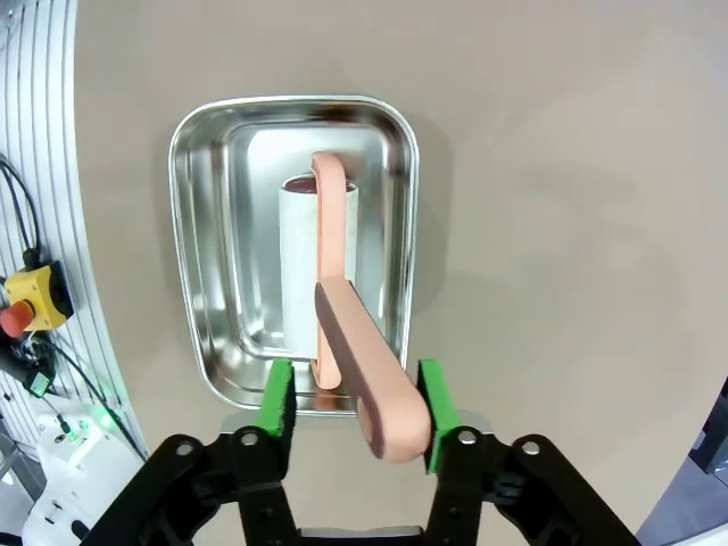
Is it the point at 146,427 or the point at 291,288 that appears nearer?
the point at 291,288

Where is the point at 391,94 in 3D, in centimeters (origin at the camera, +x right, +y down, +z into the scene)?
(1.6, -11.1, 22.8)

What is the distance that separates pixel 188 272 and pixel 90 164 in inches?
5.31

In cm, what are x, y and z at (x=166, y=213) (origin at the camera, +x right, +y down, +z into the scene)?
(-13.7, -4.7, 26.0)

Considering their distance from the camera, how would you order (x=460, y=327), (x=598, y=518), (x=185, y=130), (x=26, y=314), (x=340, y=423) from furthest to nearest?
(x=26, y=314) > (x=340, y=423) > (x=460, y=327) > (x=185, y=130) > (x=598, y=518)

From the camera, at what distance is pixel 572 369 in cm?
29.4

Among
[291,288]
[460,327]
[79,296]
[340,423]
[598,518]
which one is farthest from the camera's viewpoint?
[79,296]

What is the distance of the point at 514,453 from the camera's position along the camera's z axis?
0.095m

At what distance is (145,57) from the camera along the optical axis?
21.9 cm

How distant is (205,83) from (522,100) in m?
0.198

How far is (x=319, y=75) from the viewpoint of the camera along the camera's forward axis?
0.224 metres

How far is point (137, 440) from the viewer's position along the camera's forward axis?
0.545 meters

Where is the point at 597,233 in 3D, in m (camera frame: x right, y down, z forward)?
(0.161, -0.033, 0.252)

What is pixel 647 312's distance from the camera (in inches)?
10.75

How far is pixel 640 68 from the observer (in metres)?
0.206

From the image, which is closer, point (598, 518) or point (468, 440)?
point (598, 518)

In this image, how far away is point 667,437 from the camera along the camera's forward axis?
0.326 m

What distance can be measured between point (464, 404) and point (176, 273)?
24.0cm

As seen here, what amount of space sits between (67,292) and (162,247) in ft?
1.049

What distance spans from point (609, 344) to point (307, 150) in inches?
10.49

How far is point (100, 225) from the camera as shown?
265mm

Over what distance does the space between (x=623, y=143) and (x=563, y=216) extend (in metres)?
0.068
